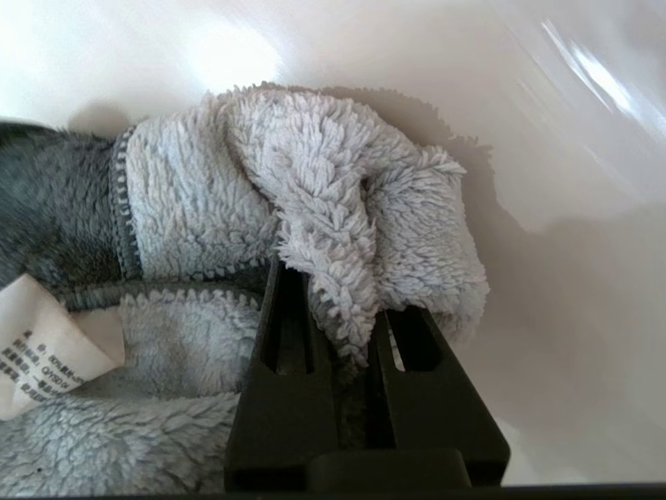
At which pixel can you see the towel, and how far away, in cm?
(304, 180), 10.0 centimeters
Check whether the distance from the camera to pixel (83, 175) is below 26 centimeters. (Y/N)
Y
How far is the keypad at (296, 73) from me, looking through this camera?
No keypad in this image
